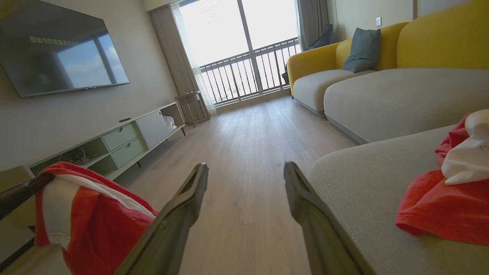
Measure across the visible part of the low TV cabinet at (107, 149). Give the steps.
Physical size ≈ 34.5 cm
Edge pixels: (100, 133), (118, 176)
Size in pixels = √((118 - 100)² + (176 - 133)²) = 47 px
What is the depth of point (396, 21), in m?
1.605
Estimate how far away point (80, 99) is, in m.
1.582
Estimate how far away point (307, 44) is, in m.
3.049
